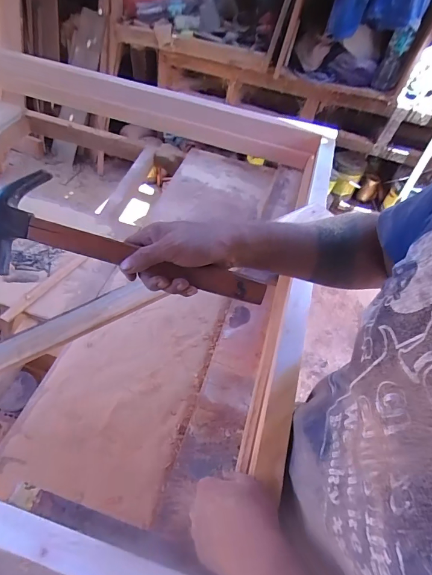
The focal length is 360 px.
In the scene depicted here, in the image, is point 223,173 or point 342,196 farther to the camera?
point 342,196

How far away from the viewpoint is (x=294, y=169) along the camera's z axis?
3.295 feet

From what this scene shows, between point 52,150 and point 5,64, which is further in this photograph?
point 52,150

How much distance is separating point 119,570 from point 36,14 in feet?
9.001

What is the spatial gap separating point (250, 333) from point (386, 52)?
61.45 inches

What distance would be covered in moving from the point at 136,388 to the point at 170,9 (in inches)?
76.22

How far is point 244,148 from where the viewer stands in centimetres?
99.4

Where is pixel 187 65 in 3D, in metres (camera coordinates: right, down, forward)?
(-0.155, -1.112, 1.890)

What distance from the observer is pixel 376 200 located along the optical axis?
220.5 cm

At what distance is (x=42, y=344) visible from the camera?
0.446 meters

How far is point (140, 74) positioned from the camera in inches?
89.80

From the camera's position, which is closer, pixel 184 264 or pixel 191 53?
pixel 184 264

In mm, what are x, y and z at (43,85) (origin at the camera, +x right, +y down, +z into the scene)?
(-502, -581, 1046)

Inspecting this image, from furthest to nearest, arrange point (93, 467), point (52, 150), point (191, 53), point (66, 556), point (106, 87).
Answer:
point (52, 150) > point (191, 53) > point (106, 87) > point (93, 467) > point (66, 556)

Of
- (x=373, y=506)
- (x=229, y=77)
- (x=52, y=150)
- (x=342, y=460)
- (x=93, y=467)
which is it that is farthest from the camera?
(x=52, y=150)

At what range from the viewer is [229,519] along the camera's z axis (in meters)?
0.324

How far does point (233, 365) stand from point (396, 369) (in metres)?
0.349

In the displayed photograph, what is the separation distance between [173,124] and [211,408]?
77.7 cm

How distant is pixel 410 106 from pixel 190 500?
193.8 centimetres

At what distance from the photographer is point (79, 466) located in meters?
0.476

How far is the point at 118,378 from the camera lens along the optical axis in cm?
56.8

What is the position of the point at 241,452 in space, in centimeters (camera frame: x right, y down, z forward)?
(3.1, 21.2, 45.5)

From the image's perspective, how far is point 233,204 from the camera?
0.934 m
